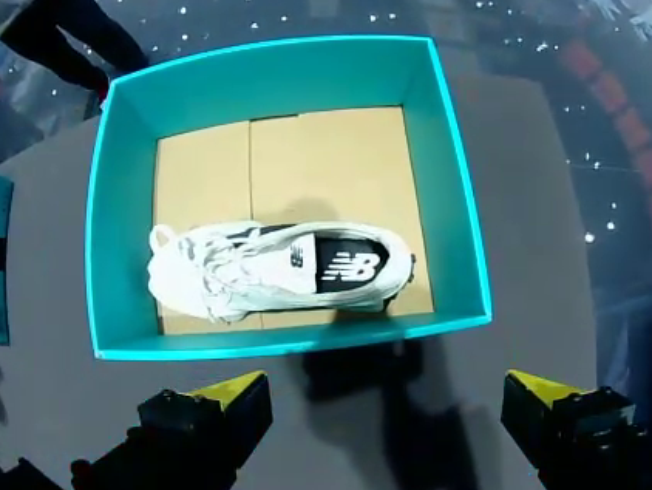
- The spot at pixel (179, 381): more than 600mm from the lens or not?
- No.
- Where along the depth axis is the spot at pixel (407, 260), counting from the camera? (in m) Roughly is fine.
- The depth is 0.28m.
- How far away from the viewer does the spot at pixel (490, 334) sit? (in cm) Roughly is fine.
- It's roughly 38cm from the lens.
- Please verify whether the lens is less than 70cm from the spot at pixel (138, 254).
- Yes.
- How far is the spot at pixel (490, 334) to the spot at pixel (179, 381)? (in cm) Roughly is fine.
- Close to 41cm.
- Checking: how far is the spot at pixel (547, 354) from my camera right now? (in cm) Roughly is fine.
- Roughly 37cm.
